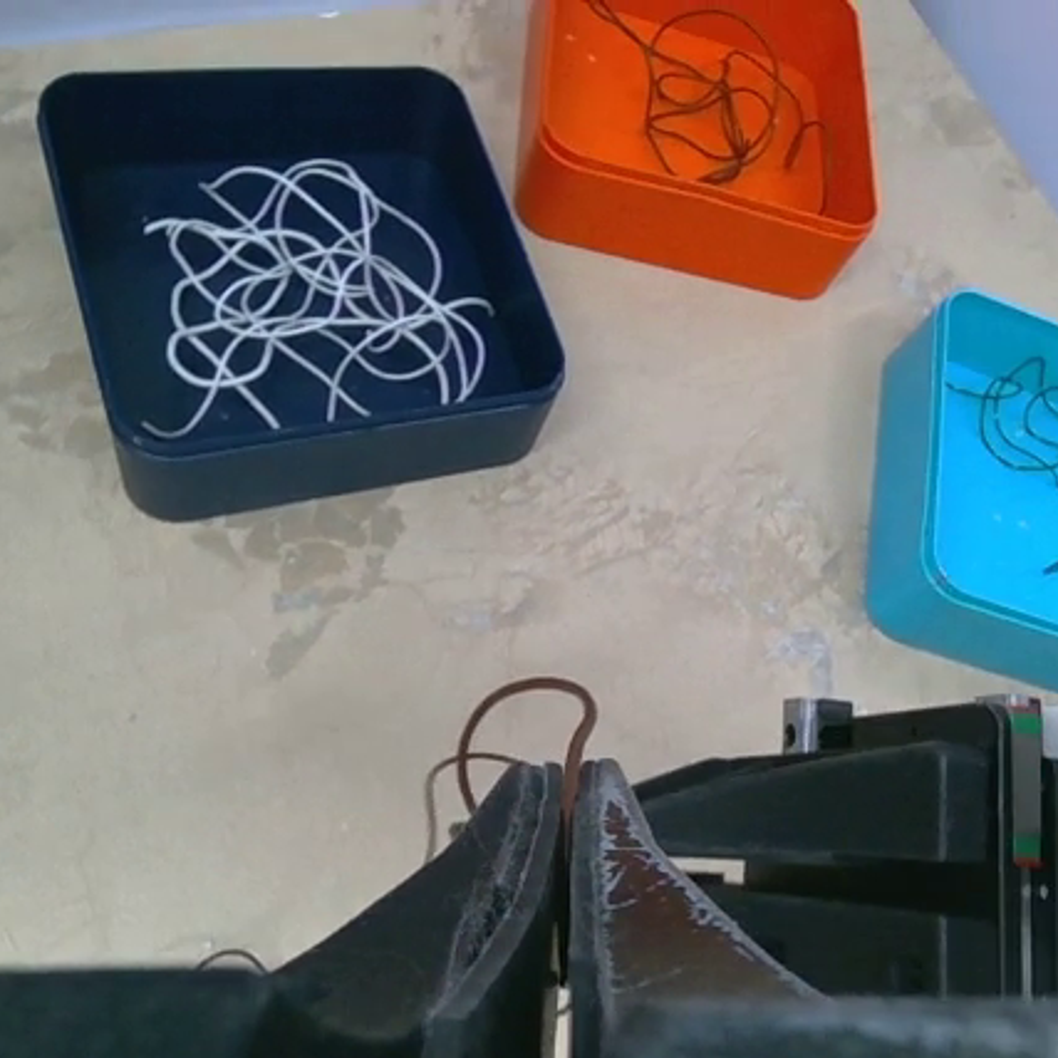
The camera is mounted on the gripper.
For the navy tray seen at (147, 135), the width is 19 cm.
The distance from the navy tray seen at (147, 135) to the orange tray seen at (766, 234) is 30 cm.
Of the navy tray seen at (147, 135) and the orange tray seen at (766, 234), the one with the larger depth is the orange tray.
